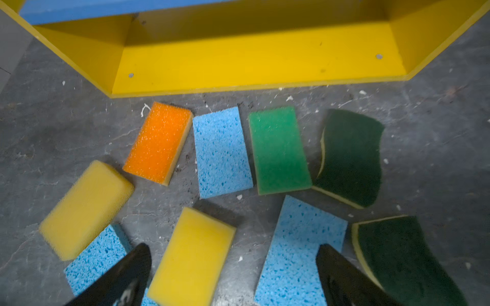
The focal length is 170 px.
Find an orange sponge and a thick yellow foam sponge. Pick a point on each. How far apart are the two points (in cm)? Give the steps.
Orange sponge: pixel (157, 148), depth ≈ 26.1 cm
Thick yellow foam sponge: pixel (84, 213), depth ≈ 23.8 cm
Difference in the image plane ≈ 12.4 cm
Depth difference = 26.1 - 23.8 = 2.3 cm
Distance = √(difference in the image plane² + depth difference²) = √(12.4² + 2.3²) = 12.6 cm
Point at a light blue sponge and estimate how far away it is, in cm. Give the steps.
Position in the image: (223, 167)
Edge pixels: (211, 113), (227, 193)
Size in pixels = √((227 - 211)² + (193 - 113)²) = 82 px
Physical size ≈ 12.0 cm
Distance from the camera = focal length · physical size / size in pixels = 170 · 12.0 / 82 = 24.9 cm
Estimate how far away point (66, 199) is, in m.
0.247
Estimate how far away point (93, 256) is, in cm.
22.8
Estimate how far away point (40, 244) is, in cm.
25.9
